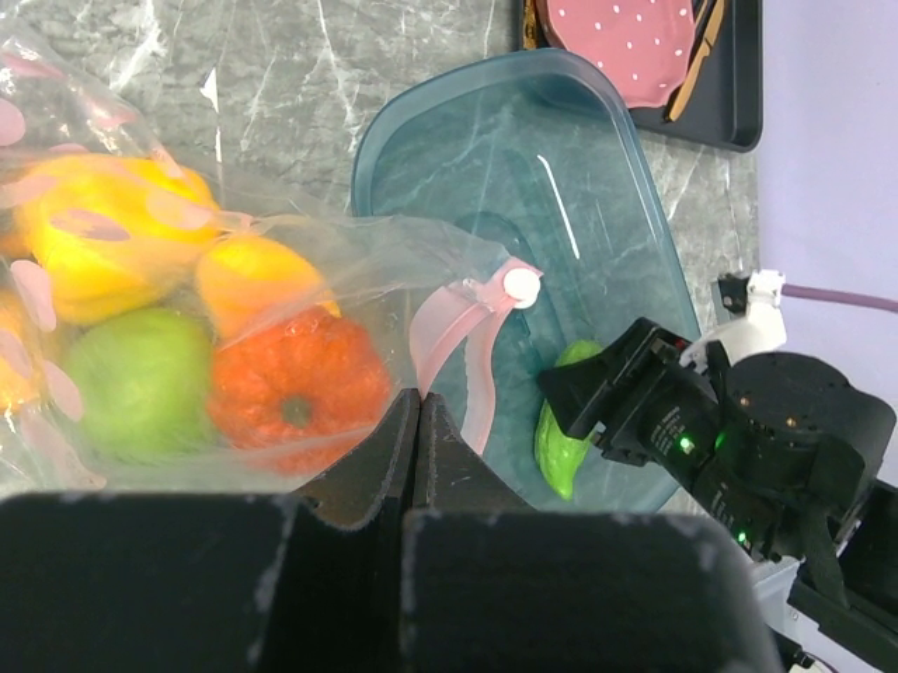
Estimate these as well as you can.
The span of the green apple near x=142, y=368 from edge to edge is 58 mm.
